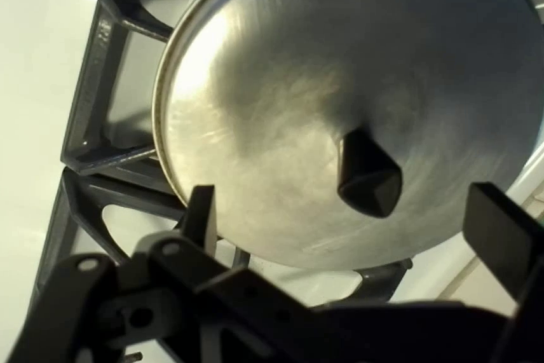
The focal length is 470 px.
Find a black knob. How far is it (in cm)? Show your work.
Position in the image: (371, 171)
Endpoints: (340, 150), (394, 208)
Size in pixels = √((394 - 340)² + (208 - 150)²) = 79 px
Real size ≈ 2.8 cm
Distance from the camera = focal length × real size / size in pixels = 470 × 2.8 / 79 = 16.7 cm
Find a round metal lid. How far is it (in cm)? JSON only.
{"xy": [292, 70], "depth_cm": 17.1}
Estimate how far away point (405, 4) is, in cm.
16.0
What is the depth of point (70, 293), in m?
0.10
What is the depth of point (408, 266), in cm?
36.1
